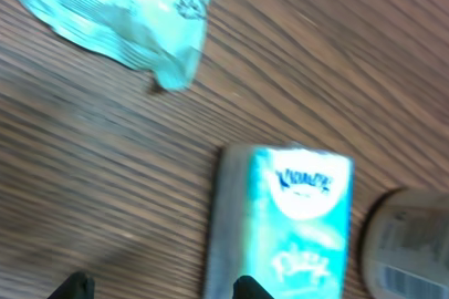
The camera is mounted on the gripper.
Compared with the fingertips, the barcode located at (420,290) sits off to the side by 10.5 centimeters right.
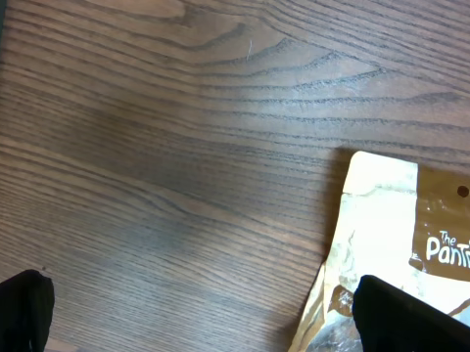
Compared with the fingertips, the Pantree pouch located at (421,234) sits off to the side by 13.6 centimeters right.
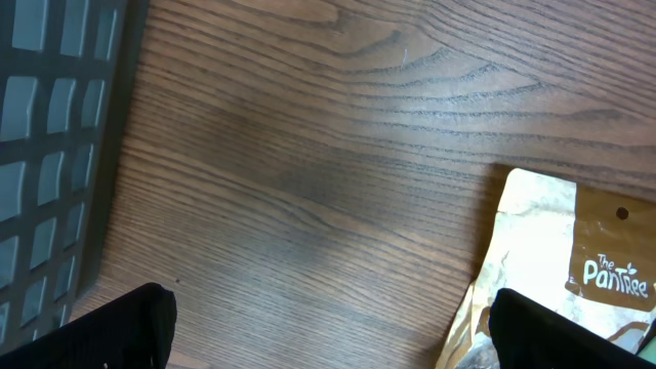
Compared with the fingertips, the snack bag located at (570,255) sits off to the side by 15.8 centimeters right.
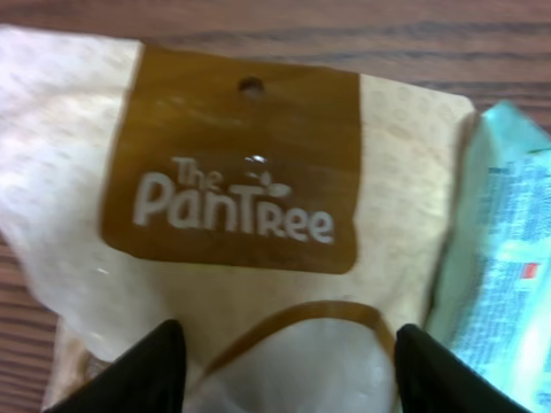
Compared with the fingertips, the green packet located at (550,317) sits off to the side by 7.6 centimeters right.
